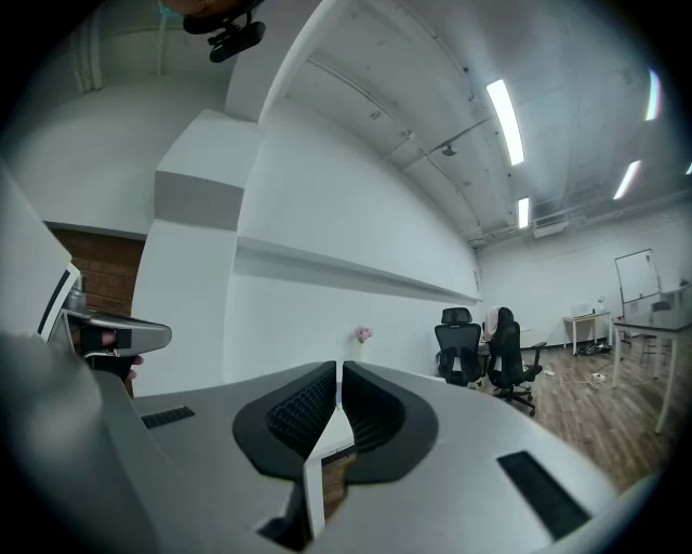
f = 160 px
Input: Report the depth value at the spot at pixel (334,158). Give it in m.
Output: 1.160
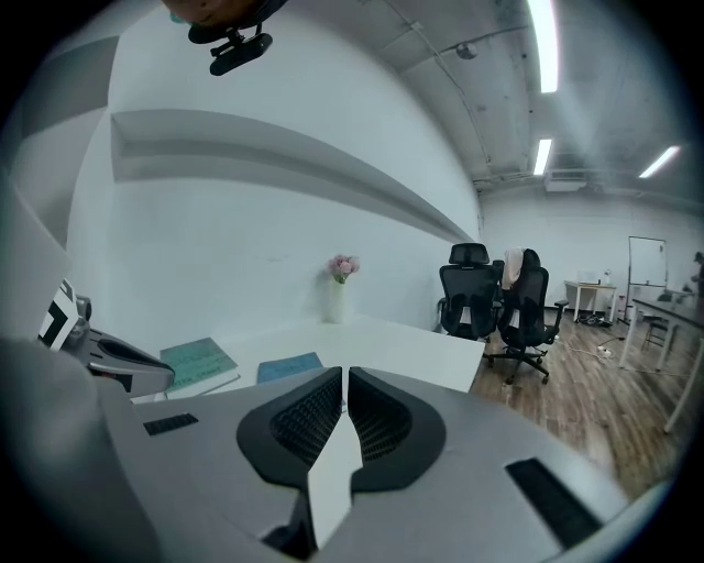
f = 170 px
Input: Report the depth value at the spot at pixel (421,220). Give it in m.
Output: 1.363
